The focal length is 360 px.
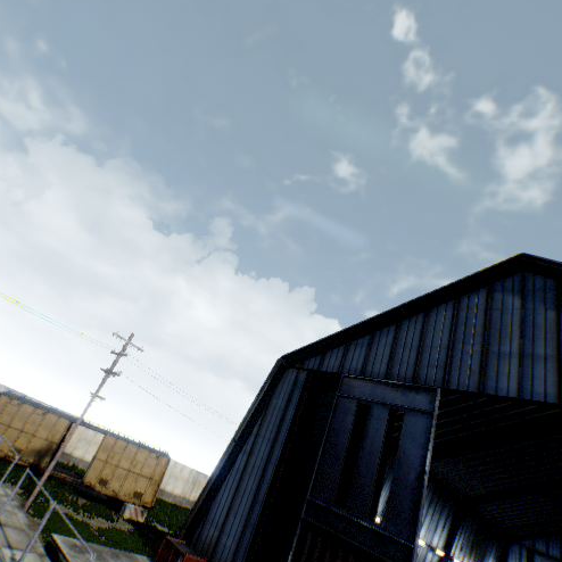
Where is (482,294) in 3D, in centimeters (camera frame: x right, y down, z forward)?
(893, 56, 1677)

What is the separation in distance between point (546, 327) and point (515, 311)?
1.22 metres

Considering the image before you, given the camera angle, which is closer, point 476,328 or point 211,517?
point 476,328

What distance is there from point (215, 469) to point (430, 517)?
25942 millimetres

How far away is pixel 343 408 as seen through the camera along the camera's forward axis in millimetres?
17445

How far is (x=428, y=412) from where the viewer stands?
1509 cm

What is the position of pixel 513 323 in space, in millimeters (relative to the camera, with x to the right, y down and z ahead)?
(9292, 1690, 15288)

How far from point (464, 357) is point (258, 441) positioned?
1083cm

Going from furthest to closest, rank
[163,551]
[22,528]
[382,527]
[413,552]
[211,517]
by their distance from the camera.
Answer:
[211,517]
[163,551]
[22,528]
[382,527]
[413,552]

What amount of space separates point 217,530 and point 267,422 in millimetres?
5249

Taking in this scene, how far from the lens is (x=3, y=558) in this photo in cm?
1246

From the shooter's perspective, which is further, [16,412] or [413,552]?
[16,412]

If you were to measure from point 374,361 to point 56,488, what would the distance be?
22666 mm

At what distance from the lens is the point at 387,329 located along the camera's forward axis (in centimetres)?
1869

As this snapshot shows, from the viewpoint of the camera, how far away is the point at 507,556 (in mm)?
47575

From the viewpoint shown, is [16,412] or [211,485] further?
[16,412]

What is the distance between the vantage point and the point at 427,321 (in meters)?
17.6

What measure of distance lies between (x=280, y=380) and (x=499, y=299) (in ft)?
38.0

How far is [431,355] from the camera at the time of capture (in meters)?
16.6

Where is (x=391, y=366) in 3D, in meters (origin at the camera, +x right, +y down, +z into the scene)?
(5.06, 3.94, 17.37)

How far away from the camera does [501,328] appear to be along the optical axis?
1548cm

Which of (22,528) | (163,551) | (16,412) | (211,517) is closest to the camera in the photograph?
(22,528)

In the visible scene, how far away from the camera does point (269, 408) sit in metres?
20.3
